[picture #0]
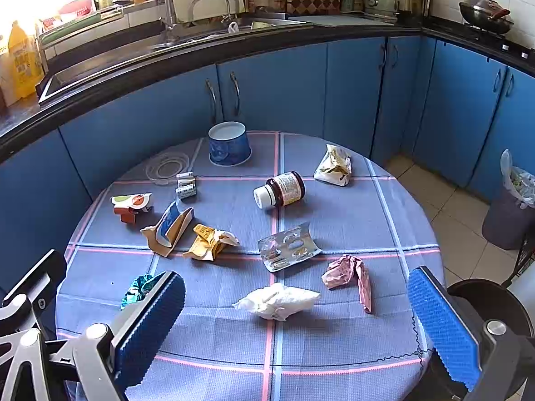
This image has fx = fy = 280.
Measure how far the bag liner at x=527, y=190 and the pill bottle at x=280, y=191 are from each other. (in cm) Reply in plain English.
Around 113.9 cm, point to point.

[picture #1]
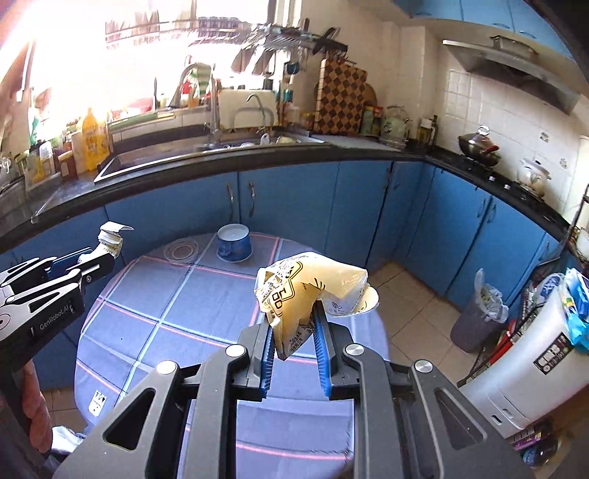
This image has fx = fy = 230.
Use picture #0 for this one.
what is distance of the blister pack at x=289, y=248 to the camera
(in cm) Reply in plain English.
I'd estimate 36.0 cm.

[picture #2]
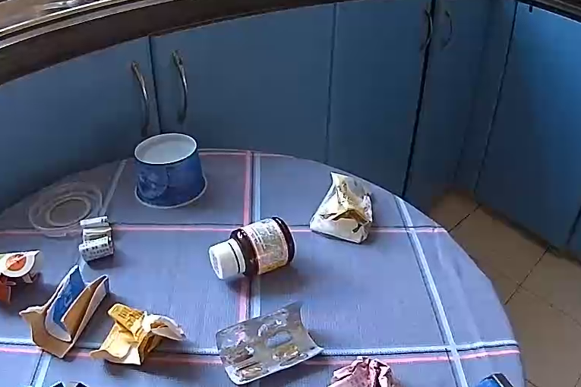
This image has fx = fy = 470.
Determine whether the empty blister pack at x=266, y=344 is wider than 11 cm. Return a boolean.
false

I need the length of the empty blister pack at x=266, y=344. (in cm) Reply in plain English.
Probably 7.3 cm.

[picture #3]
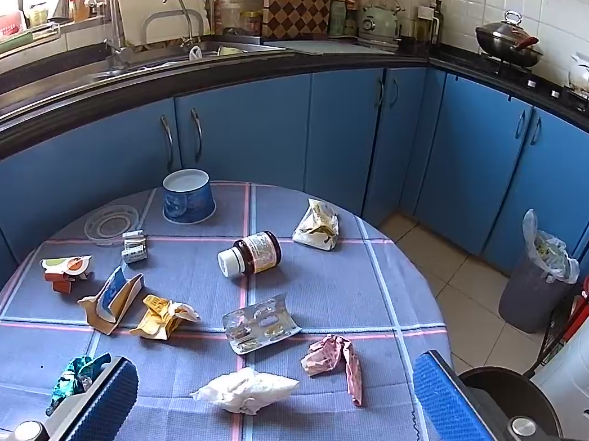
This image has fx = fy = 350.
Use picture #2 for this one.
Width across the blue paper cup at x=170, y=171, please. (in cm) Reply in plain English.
7.5 cm

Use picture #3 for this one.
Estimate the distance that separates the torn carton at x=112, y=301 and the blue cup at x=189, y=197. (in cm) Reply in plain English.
About 18.9 cm, straight-line.

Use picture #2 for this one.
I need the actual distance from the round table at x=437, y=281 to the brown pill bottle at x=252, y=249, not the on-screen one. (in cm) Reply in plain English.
It's about 17.6 cm.

